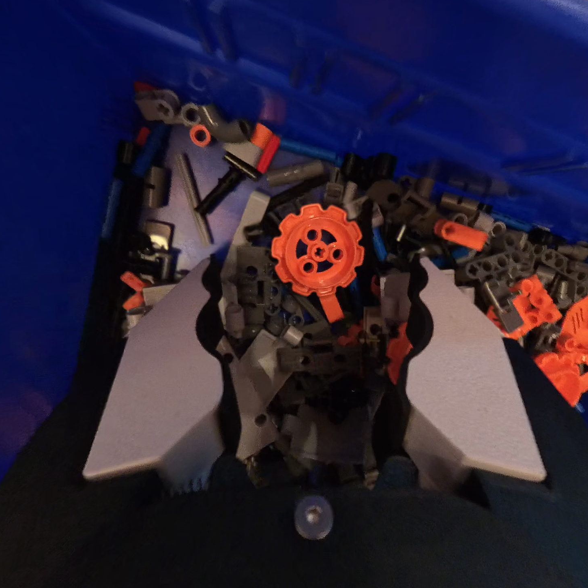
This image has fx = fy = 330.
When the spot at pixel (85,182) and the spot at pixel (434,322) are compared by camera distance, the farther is the spot at pixel (85,182).
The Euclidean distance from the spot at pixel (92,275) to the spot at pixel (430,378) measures 13.4 centimetres.
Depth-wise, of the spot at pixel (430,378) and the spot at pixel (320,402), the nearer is the spot at pixel (430,378).
